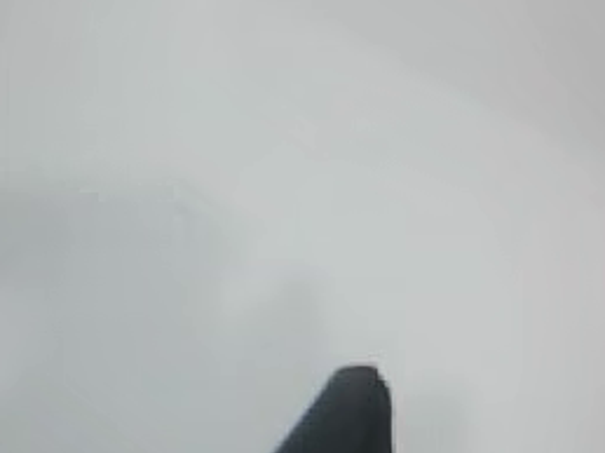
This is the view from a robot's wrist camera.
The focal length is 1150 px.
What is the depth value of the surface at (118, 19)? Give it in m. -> About 0.504 m
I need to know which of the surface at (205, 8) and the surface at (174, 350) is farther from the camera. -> The surface at (205, 8)
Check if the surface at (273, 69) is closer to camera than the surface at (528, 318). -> No
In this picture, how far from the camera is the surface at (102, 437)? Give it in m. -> About 0.391 m
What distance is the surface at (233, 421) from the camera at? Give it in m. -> About 0.384 m
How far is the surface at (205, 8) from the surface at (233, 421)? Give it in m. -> About 0.193 m
